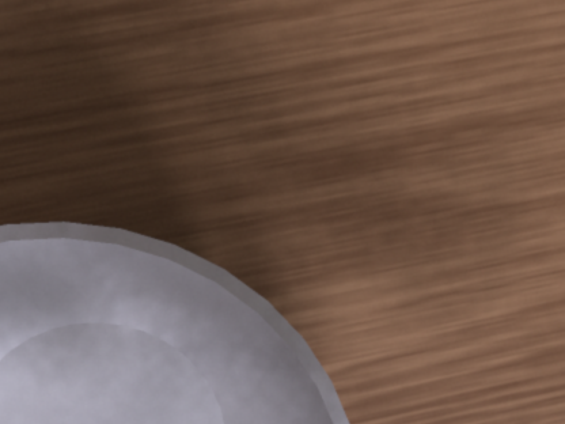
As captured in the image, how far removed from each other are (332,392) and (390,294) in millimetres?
44

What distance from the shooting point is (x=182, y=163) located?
167 millimetres

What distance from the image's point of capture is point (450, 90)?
0.169 metres

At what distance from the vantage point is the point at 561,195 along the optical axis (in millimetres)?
174

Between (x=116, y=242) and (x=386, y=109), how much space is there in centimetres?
7.4

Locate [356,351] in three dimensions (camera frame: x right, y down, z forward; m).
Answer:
(0.019, 0.035, 0.175)

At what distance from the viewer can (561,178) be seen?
174 mm

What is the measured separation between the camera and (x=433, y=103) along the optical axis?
16.9cm

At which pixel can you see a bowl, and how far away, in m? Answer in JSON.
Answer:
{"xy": [94, 413], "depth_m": 0.168}

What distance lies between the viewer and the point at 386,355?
0.175m

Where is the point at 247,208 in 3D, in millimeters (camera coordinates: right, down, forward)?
(-8, -1, 169)

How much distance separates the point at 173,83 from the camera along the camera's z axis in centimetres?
16.5

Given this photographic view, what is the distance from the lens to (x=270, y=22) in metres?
0.165
